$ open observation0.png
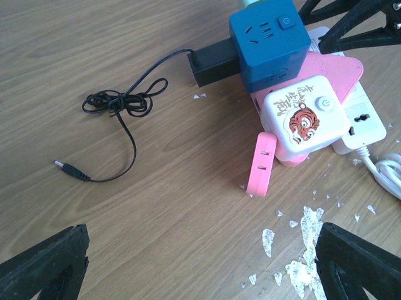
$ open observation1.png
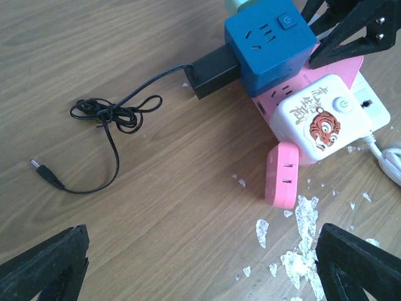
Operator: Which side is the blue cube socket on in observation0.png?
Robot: Right
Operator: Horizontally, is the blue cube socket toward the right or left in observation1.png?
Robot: Right
